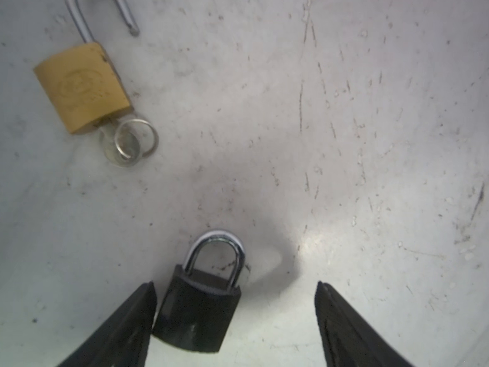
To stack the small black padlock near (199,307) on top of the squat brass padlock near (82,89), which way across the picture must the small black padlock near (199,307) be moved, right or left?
left
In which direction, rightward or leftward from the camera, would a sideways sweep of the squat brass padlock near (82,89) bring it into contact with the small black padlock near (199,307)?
rightward
